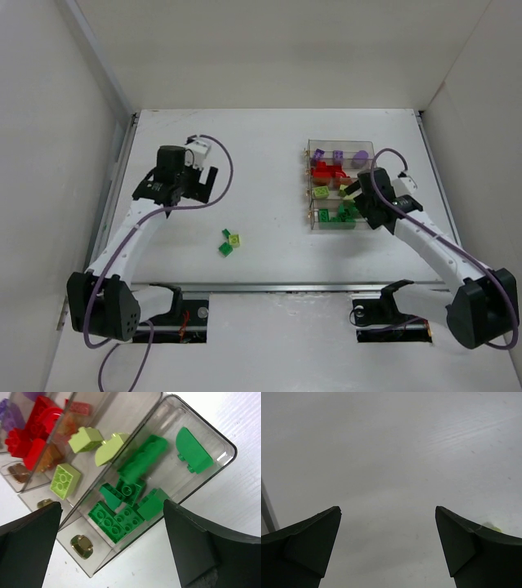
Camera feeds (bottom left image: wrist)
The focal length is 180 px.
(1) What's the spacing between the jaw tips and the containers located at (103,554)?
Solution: about 15.6 centimetres
